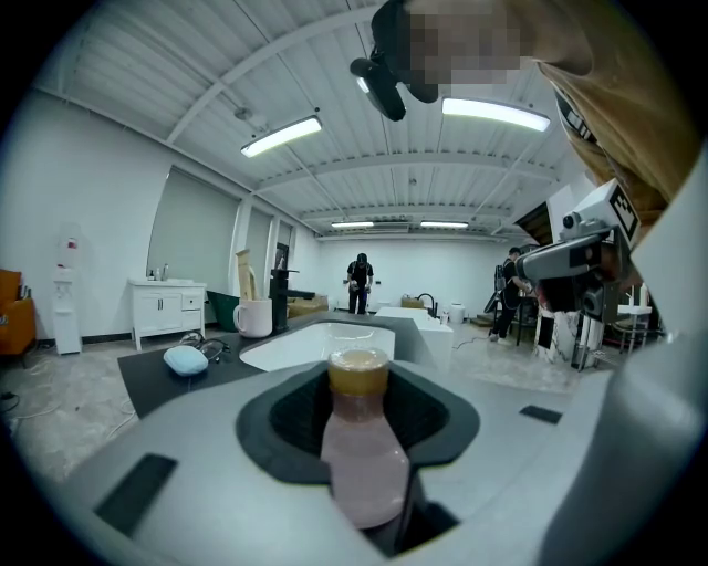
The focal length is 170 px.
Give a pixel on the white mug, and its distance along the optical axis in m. 252,320, 0.3 metres
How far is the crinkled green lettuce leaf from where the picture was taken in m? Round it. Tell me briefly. I can't spot any crinkled green lettuce leaf.
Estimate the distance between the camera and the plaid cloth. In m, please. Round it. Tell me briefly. I can't find the plaid cloth in this picture.
